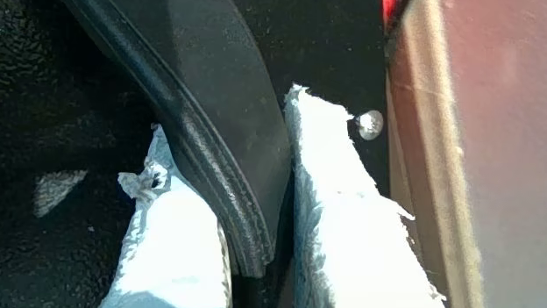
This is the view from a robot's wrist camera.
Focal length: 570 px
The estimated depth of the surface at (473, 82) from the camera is 36.0cm.
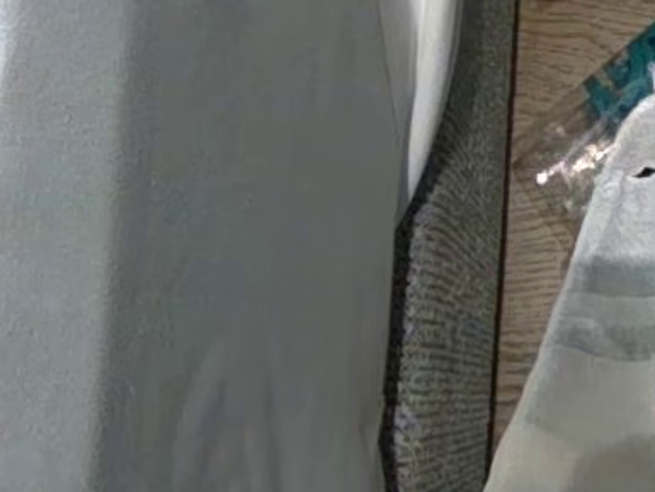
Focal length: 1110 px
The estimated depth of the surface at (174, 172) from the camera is 18.0cm.
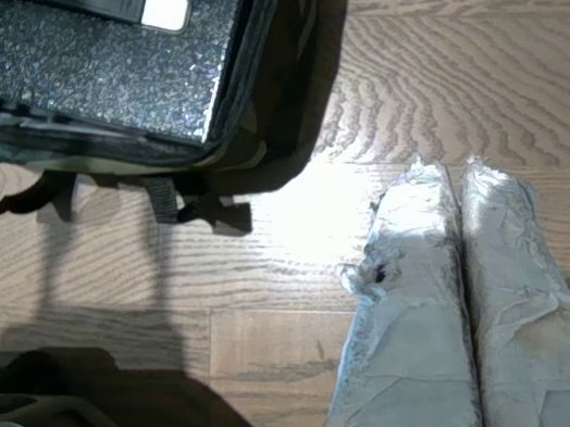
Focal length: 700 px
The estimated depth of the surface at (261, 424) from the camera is 63.9cm.
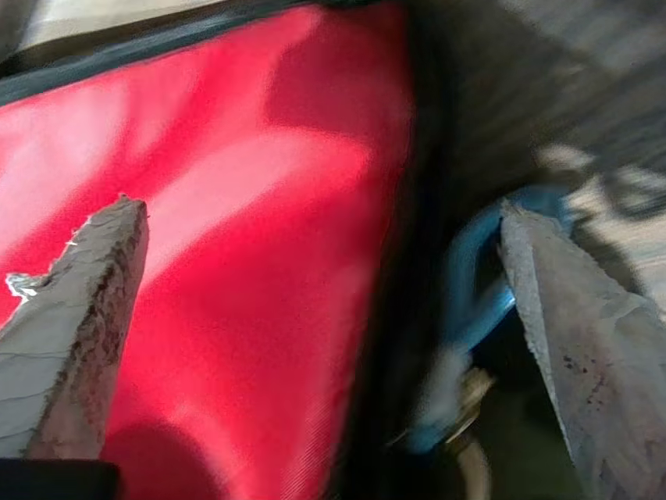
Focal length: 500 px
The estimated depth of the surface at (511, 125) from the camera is 18.7cm.
